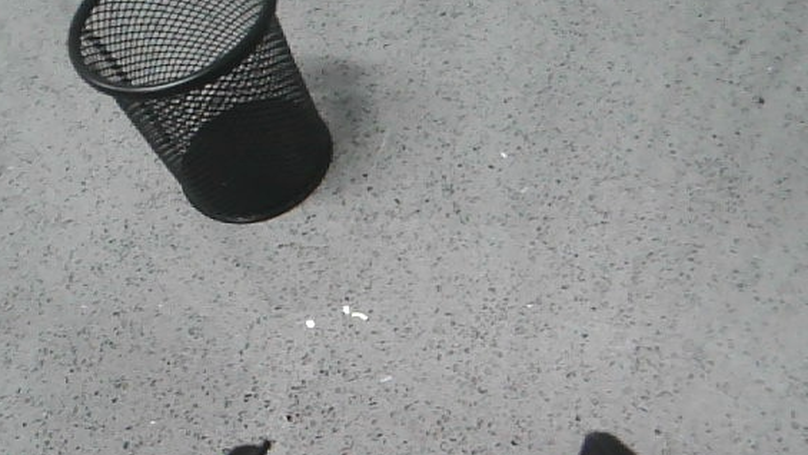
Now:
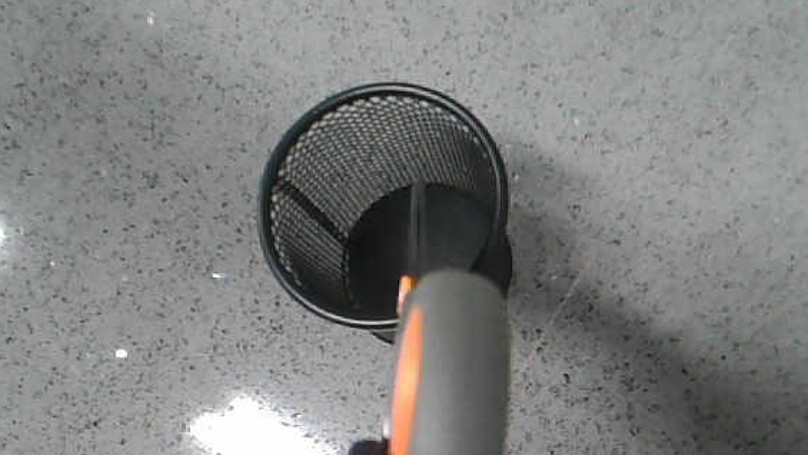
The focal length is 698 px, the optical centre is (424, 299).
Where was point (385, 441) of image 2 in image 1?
on the gripper
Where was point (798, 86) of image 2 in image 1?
out of view
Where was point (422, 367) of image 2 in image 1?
moved
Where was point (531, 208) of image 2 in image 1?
[337, 96]
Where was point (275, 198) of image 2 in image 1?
[83, 43]
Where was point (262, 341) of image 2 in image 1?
[114, 257]
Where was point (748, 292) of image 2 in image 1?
[524, 100]
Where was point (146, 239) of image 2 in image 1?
out of view
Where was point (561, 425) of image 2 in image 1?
[400, 236]
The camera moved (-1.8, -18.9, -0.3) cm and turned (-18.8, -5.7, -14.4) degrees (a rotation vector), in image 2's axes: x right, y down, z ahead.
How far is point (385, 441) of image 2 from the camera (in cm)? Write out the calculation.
In image 1: it moves with the camera, so can't triangulate
Depth by eye ≈ 11.1 cm
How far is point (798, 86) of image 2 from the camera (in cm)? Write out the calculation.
In image 1: out of view, so can't triangulate
Depth by eye ≈ 32.3 cm
